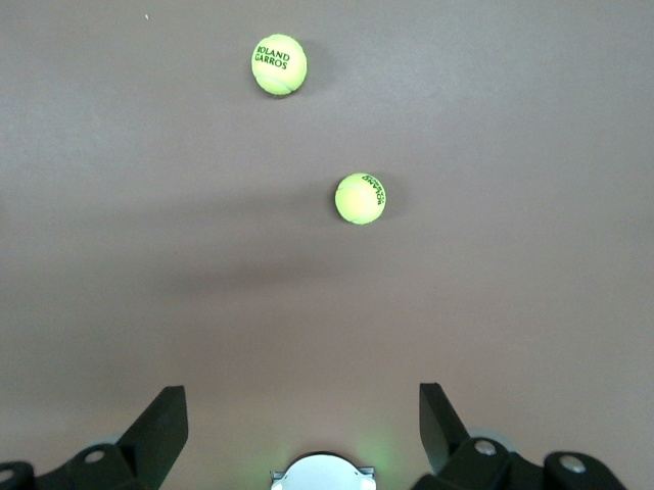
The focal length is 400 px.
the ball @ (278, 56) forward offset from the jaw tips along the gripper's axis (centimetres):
33
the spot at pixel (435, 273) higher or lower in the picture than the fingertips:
higher
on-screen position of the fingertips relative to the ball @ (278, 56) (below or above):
below
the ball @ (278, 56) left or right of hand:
left
